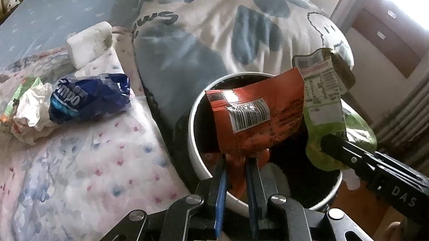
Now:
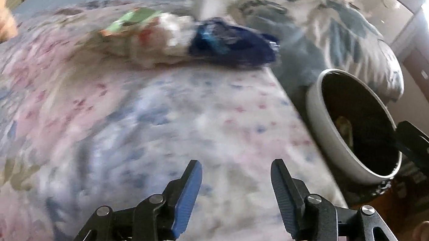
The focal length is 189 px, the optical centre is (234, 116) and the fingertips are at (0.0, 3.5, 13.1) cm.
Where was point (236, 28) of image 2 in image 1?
[82, 82]
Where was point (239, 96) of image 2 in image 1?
[96, 157]
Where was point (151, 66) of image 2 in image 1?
[34, 143]
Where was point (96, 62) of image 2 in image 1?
[6, 145]
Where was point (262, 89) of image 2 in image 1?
[121, 140]
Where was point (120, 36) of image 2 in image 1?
[10, 121]
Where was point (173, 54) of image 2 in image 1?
[45, 127]
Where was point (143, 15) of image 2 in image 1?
[25, 88]
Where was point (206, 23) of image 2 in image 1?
[56, 88]
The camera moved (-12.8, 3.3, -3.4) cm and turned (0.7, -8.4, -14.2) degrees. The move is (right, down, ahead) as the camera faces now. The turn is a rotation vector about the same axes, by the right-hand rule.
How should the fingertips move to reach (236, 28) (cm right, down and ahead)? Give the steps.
Match in image 1: (82, 82)
Lens distortion: too large to triangulate
Depth: about 20.3 cm
Right of the camera: about 0.3 cm
Down from the camera: about -10.3 cm
Offset = (right, down, depth) - fingertips = (0.3, -10.3, 20.3) - (0.0, 3.5, 13.1) = (0.3, -13.8, 7.2) cm
Is that point where the fingertips would close? no
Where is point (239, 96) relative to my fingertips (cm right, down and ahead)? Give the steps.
Match in image 1: (96, 157)
Lens distortion: too large to triangulate
Depth: about 20.6 cm
Right of the camera = (x - centre x) * depth / focal length = (239 - 234) * 20.6 / 189 = 0.5 cm
Down from the camera = (y - centre y) * depth / focal length = (96 - 116) * 20.6 / 189 = -2.2 cm
Offset = (right, down, depth) - fingertips = (0.5, -2.2, 20.6) - (0.0, 3.5, 13.1) = (0.5, -5.7, 7.5) cm
Is that point where the fingertips would close? no
